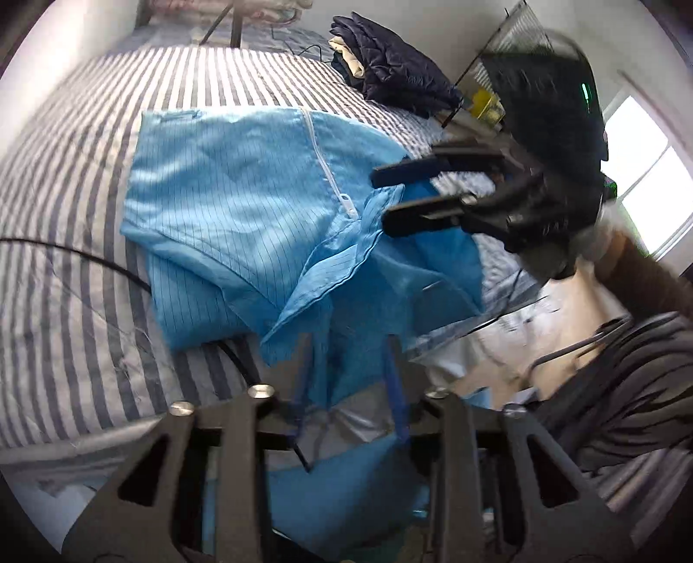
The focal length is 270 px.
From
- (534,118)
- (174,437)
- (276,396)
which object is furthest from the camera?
(534,118)

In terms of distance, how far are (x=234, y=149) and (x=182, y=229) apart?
0.335 feet

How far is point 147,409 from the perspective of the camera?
118 mm

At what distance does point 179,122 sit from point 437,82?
1.980ft

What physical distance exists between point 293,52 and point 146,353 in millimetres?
925

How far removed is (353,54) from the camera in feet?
1.62

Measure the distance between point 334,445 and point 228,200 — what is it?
1.584 feet

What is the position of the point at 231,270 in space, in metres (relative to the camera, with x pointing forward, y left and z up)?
(0.161, 0.074, 0.003)

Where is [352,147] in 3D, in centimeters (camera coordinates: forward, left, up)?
(29.4, -0.7, 15.3)

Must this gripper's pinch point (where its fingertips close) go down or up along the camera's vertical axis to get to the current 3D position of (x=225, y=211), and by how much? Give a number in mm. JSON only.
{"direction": "up", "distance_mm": 84}

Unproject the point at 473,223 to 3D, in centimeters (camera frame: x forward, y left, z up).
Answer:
(13.3, -6.9, 2.9)

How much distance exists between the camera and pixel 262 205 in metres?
0.20

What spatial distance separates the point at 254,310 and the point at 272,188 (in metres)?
0.11

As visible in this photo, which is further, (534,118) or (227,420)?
(534,118)

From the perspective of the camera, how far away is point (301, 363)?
0.10m

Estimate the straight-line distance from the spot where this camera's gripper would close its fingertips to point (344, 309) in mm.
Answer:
51

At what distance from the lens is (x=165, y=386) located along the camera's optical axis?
0.436 feet

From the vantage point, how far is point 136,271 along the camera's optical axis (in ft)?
0.52

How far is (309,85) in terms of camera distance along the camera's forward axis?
469 millimetres

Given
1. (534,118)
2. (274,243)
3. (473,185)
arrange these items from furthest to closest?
(473,185)
(274,243)
(534,118)

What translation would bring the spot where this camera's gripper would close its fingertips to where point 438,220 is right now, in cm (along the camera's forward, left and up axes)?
(1.0, -5.2, 6.6)

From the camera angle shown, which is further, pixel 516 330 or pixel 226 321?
pixel 516 330

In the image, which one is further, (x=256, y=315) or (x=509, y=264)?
(x=509, y=264)

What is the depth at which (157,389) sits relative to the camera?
0.13m

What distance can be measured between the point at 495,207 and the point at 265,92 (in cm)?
43.9

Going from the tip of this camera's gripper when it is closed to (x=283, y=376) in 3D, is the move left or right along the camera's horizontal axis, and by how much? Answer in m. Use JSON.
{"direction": "left", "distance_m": 0.023}

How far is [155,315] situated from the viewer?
153 millimetres
